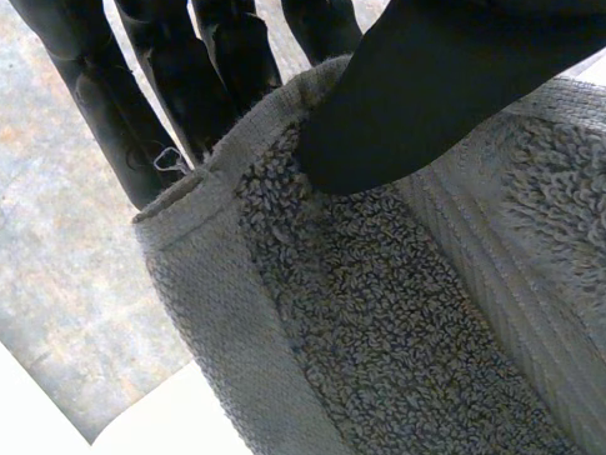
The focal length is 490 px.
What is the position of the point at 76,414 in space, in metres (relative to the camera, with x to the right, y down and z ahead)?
(-0.326, 0.269, 0.705)

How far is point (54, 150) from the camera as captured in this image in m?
0.658

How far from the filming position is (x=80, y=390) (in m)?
0.705

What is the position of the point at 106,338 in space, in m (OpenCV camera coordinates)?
(-0.283, 0.159, 0.706)

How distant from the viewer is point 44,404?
26.03 inches

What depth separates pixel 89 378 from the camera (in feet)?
2.317

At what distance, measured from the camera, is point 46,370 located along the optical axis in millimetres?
690

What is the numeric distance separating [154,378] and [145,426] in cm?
9.4

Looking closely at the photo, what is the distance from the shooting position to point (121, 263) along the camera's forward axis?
699 millimetres

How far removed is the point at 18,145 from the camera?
2.117 ft

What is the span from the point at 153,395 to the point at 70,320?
15.9 cm

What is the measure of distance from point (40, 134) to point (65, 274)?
7.72 inches

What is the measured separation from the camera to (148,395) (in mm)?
723

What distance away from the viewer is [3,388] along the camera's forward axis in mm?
601

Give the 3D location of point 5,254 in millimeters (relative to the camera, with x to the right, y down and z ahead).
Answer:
(-406, 37, 658)

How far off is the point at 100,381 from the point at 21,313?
0.484 ft

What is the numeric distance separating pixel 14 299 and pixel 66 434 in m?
0.197
